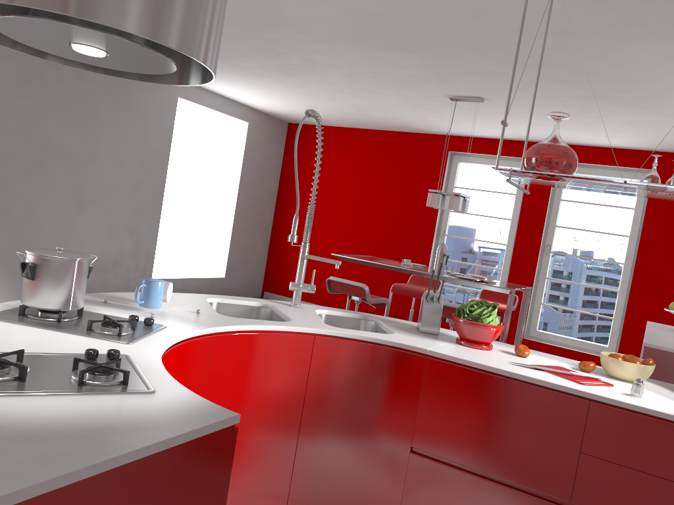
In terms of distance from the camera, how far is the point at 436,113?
243 inches

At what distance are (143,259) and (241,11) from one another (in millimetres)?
3509

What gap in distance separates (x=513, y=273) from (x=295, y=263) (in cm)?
306

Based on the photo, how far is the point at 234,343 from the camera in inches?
85.0

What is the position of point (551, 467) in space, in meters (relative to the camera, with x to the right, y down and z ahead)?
(0.76, 0.76, 2.06)

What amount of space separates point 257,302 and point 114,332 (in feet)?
3.52

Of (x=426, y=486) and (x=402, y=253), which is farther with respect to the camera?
(x=402, y=253)

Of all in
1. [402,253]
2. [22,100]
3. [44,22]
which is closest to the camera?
[44,22]

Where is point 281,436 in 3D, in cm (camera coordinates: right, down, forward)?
(-22, 74, 235)

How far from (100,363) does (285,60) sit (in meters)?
4.17

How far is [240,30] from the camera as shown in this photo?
4366 millimetres

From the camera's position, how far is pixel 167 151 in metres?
6.62

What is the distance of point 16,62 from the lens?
4979 mm

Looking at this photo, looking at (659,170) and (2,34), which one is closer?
(2,34)

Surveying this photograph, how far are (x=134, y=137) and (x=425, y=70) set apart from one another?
128 inches

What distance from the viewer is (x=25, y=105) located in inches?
201

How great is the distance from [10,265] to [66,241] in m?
0.59

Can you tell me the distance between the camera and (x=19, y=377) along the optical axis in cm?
123

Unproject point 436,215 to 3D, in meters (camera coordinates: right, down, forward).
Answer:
(1.27, -0.47, 7.41)

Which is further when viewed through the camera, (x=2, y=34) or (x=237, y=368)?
(x=237, y=368)

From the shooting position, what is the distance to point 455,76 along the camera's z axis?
183 inches

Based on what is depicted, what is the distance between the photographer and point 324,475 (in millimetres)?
2400

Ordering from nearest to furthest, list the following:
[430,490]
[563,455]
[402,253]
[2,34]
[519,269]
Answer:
1. [2,34]
2. [563,455]
3. [430,490]
4. [519,269]
5. [402,253]
